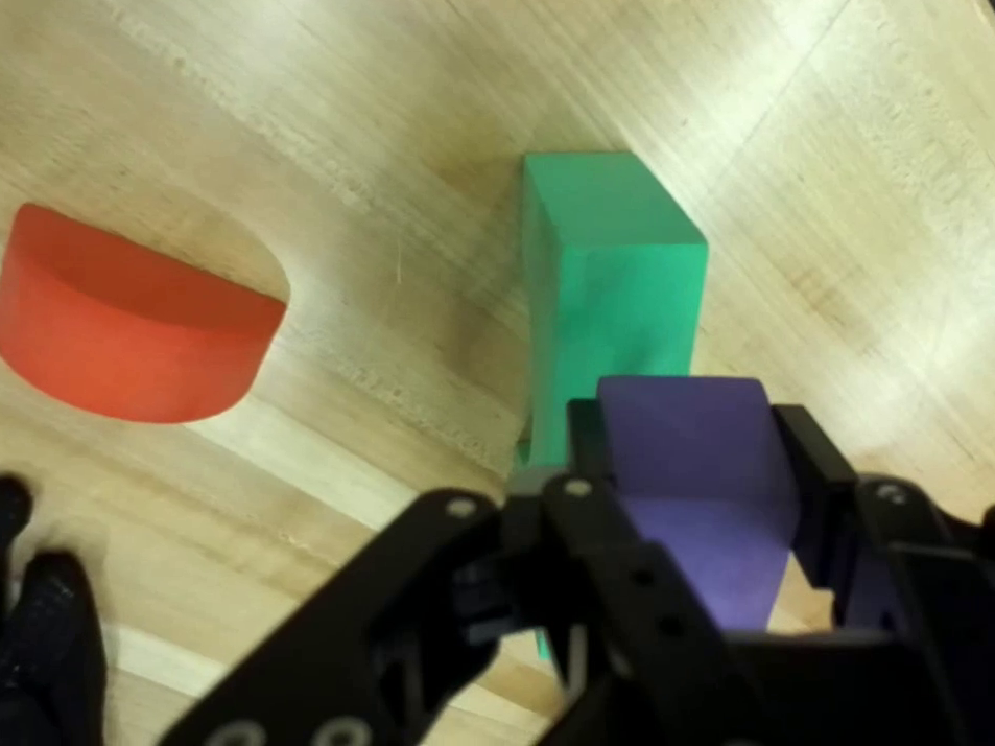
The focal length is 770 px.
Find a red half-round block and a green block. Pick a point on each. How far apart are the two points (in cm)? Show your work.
Red half-round block: at (128, 331), depth ≈ 21.6 cm
Green block: at (611, 237), depth ≈ 18.5 cm
Gap in the image plane ≈ 13.5 cm
Depth gap = 21.6 - 18.5 = 3.1 cm
Straight-line distance = √(gap in the image plane² + depth gap²) = √(13.5² + 3.1²) = 13.9 cm
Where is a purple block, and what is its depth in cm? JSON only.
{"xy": [708, 496], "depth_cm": 14.5}
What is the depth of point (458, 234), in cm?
25.6
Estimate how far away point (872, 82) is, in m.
0.25
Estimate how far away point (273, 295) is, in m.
0.26
